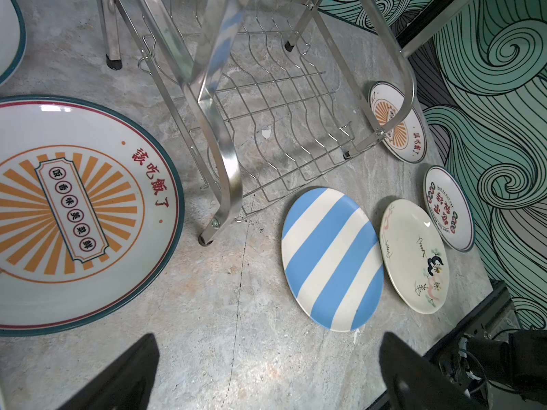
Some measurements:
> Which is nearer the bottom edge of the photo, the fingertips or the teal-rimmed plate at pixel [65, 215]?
The fingertips are nearer the bottom of the photo than the teal-rimmed plate at pixel [65, 215].
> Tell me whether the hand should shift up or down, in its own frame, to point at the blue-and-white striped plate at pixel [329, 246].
It's down in the gripper's frame.
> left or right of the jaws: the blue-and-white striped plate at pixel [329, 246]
I'm going with right.
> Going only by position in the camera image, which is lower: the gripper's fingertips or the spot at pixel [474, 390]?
In the camera image, the spot at pixel [474, 390] appears lower than the gripper's fingertips.
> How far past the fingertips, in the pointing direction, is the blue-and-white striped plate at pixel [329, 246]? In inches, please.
That'd be 9.4 inches.
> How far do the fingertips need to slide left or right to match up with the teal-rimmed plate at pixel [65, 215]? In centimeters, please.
18.9 centimeters left, roughly.
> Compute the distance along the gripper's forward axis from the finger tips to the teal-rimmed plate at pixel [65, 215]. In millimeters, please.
About 132 millimeters.
